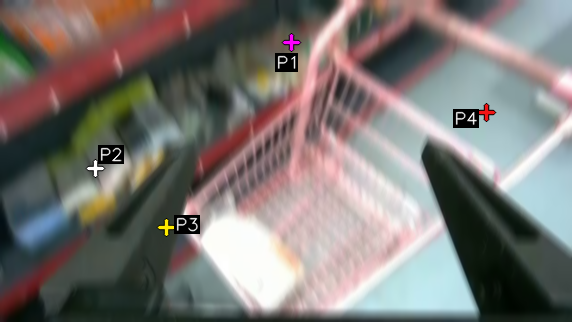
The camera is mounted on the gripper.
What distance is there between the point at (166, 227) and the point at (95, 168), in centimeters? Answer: 91
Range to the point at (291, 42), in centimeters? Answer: 101
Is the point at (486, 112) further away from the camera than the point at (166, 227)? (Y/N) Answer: Y.
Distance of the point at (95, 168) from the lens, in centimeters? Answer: 86
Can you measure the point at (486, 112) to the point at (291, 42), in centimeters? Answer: 100
